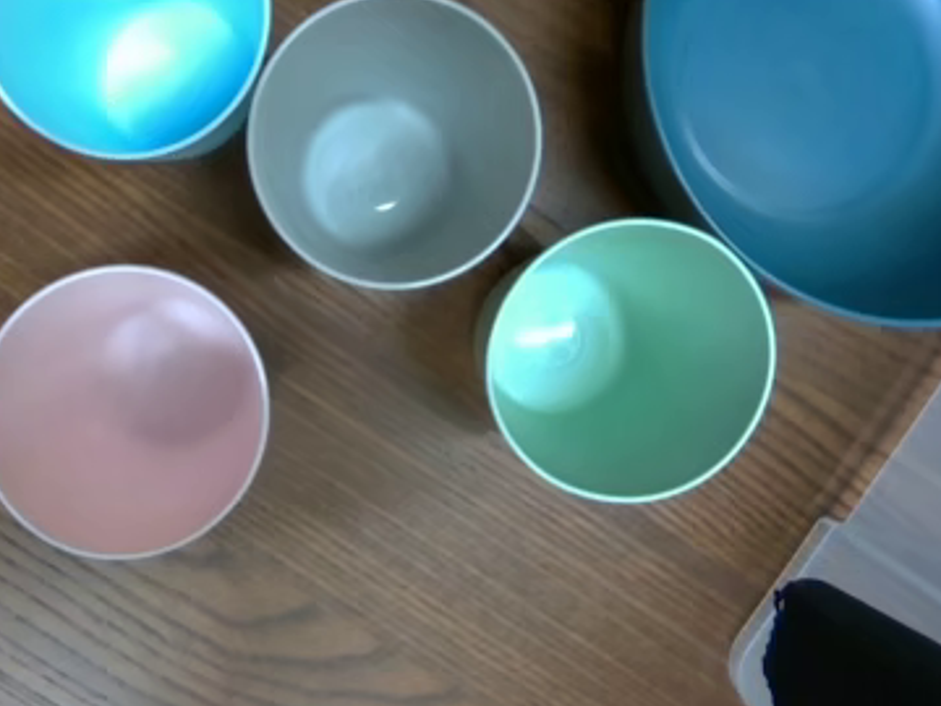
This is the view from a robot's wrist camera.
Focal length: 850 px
From this vantage point, how far off is the pink cup located at (124, 401)? Answer: 29.4 centimeters.
After going 30 centimeters forward, am I still short of the green cup located at (628, 333)? Answer: No.
Where does the green cup located at (628, 333) sit laterally compared with the fingertips? Answer: Right by 9.5 centimeters.
Would you say the bright blue cup located at (918, 9) is left or right of the gripper? Answer: Right.
To grab the pink cup located at (124, 401), do I steer left or right? Answer: Left.
By how much should the gripper move forward to bring its tips level with the bright blue cup located at (918, 9)? Answer: 25.3 centimeters.
